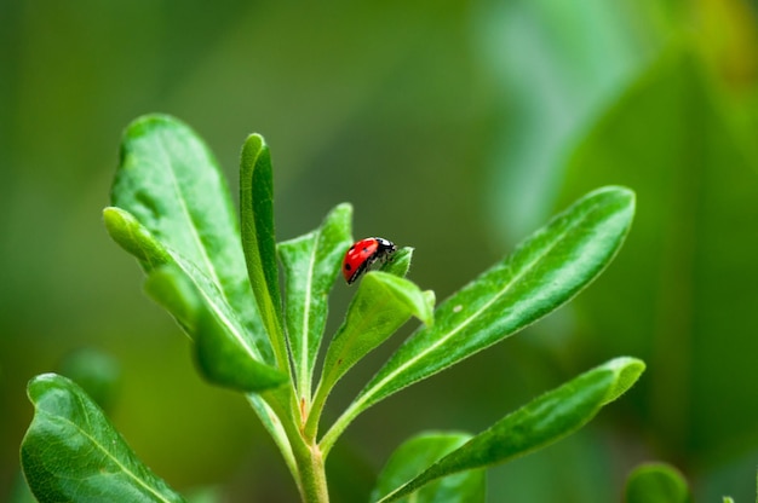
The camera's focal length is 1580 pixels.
Between the broad green leaf at (507, 295) and the ladybug's red wing case at (366, 256), how far is it? -> 19 mm
Tell me the distance from the viewpoint to the broad green leaf at (507, 295). -> 183 mm
Who's closer to the camera, point (187, 151) or point (42, 421)? -> point (42, 421)
How far from the camera would you say the ladybug's red wing case at (366, 256) is? -> 192 mm
What's the depth to point (62, 415)? -> 164 mm
Where along the depth axis is point (56, 400), counting from the camera? -> 165 mm
